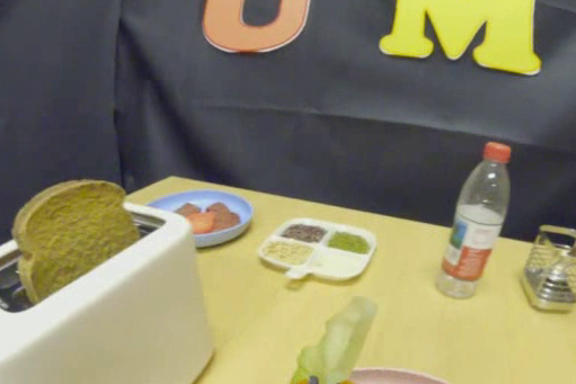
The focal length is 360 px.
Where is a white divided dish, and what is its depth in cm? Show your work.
Position in the image: (320, 250)
Endpoints: (258, 248), (373, 251)
Span in the image = √((373 − 258)² + (251 − 248)²) = 115 px
Real span ≈ 17.4 cm
Distance from the camera = focal length × real span / span in the image = 360 × 17.4 / 115 = 54.5 cm
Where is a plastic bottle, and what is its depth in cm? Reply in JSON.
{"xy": [476, 225], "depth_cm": 42.9}
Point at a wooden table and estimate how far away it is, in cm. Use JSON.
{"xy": [511, 338], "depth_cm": 39.8}
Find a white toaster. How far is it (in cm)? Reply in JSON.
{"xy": [81, 350], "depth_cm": 15.5}
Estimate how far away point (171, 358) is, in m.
0.246
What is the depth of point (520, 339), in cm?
39.6
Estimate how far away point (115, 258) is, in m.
0.197
